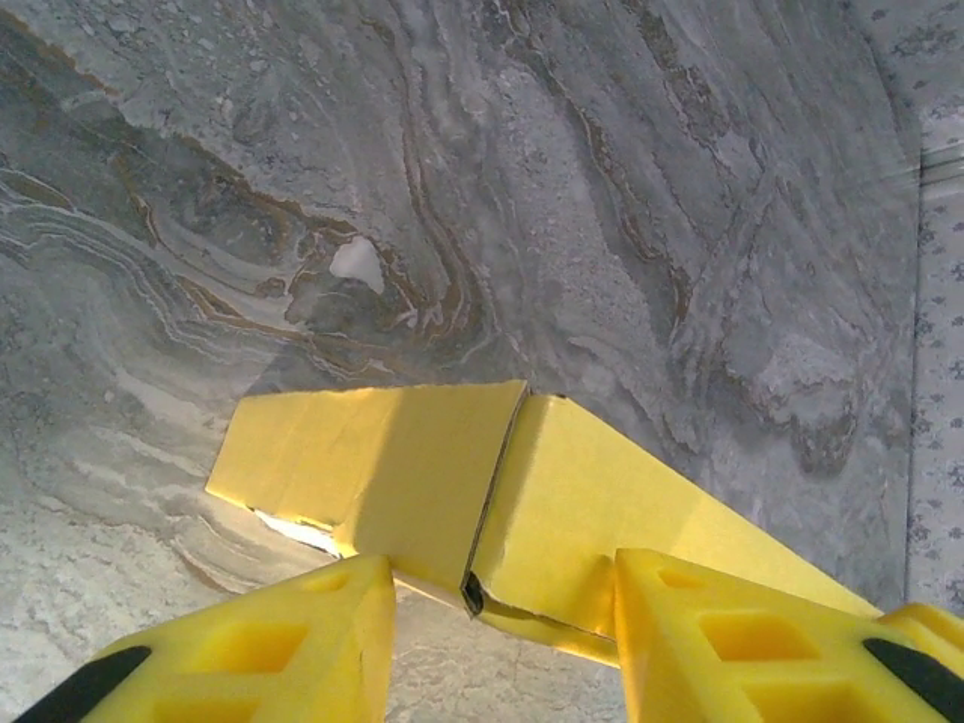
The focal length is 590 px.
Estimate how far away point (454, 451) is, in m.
0.096
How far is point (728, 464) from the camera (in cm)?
35.9
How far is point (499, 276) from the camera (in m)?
0.254
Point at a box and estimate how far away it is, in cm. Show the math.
Pixel: (500, 496)
Endpoints: (505, 629), (599, 419)
Apparent size = √((599 - 505)² + (629 - 419)²) = 230 px
Real size ≈ 3.5 cm
Depth = focal length · real size / apparent size = 590 · 3.5 / 230 = 9.0 cm
